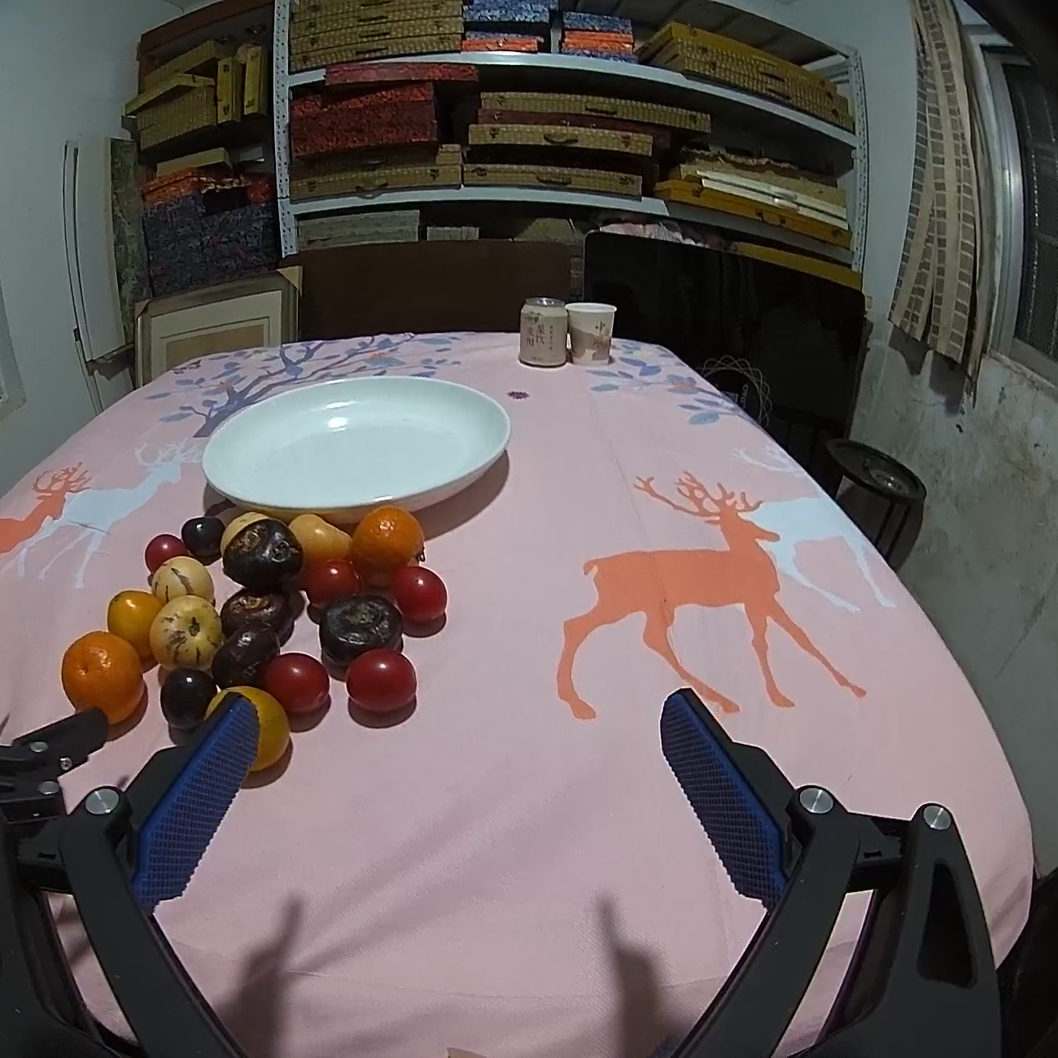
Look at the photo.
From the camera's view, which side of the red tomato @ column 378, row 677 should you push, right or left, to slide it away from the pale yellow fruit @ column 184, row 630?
left
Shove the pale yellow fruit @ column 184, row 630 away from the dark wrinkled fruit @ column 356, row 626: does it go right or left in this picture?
left
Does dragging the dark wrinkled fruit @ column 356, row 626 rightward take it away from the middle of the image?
no
